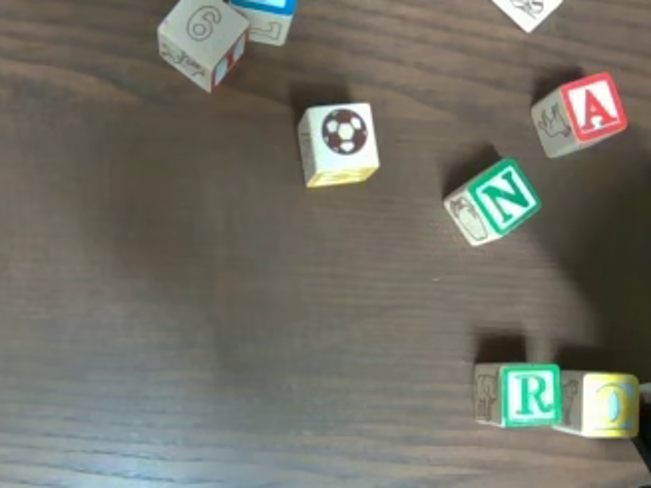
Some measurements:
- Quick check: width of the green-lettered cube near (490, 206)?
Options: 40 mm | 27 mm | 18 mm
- 40 mm
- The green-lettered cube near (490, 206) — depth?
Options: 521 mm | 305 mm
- 305 mm
